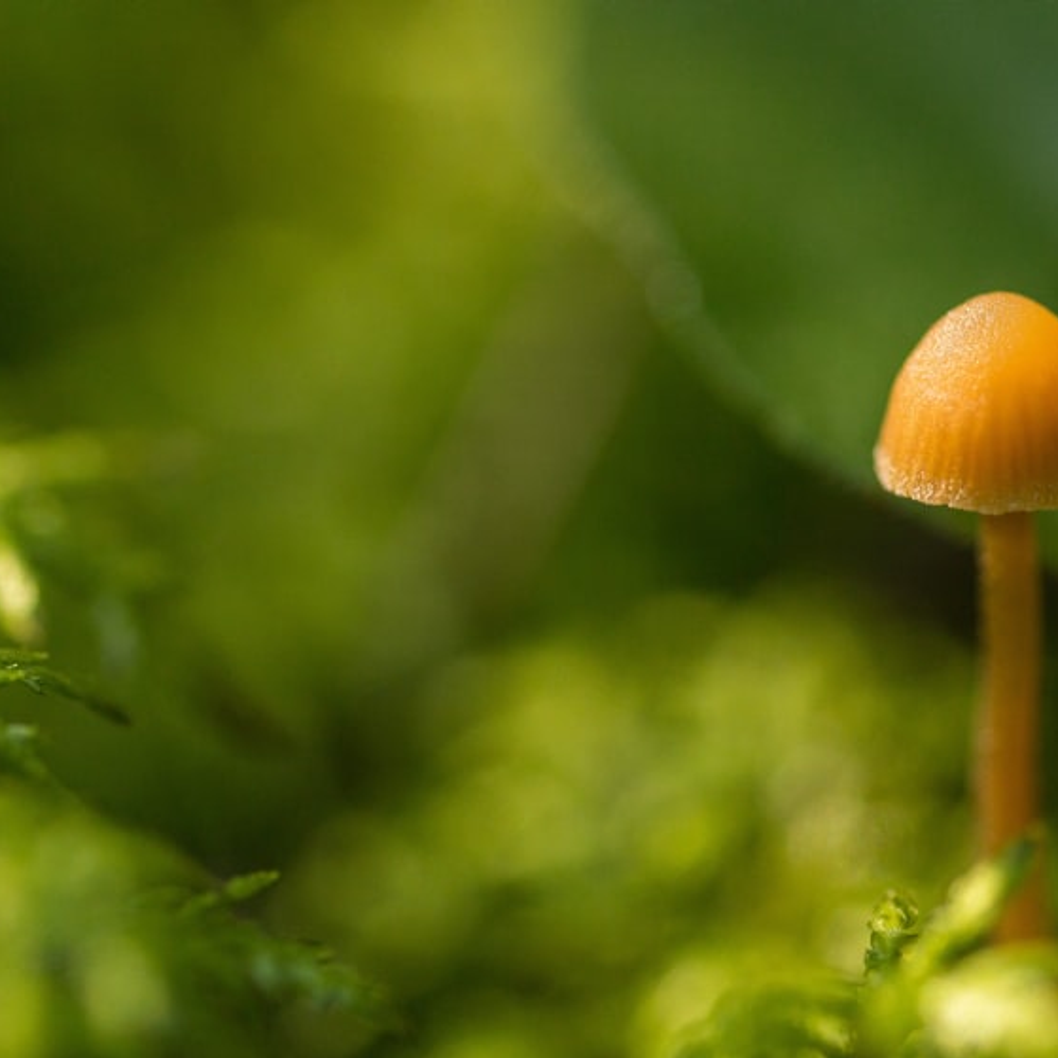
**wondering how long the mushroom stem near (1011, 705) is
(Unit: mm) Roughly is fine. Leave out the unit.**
17

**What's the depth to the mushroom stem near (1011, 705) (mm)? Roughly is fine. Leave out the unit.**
101

